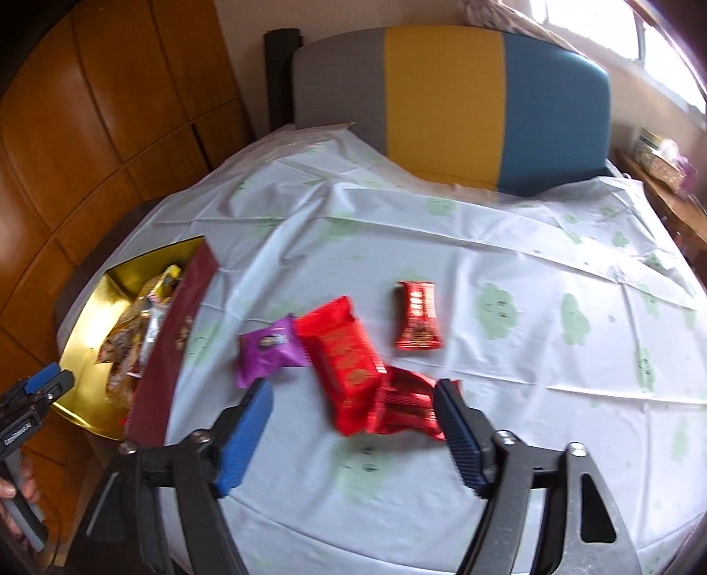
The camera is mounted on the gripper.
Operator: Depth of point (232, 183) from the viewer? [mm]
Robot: 496 mm.
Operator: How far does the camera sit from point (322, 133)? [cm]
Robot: 69.0 cm.
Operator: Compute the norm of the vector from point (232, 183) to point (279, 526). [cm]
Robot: 58.7 cm.
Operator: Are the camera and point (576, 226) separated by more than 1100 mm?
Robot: No.
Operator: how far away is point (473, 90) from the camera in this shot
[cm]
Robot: 54.2 cm.
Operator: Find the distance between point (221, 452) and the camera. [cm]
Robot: 6.4 cm.
